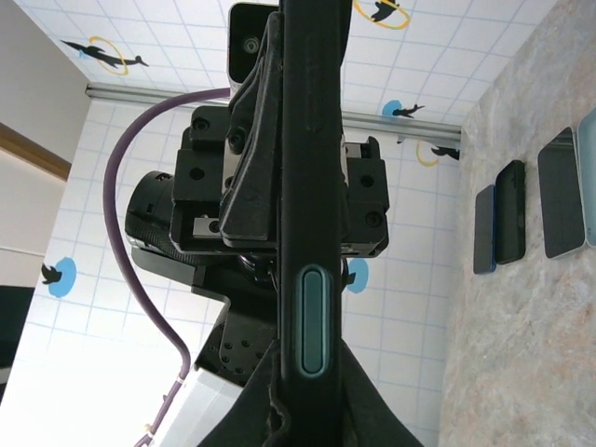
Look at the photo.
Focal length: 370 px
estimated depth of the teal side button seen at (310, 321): 6.1 centimetres
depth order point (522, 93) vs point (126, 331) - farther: point (126, 331)
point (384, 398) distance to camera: 77.9 centimetres
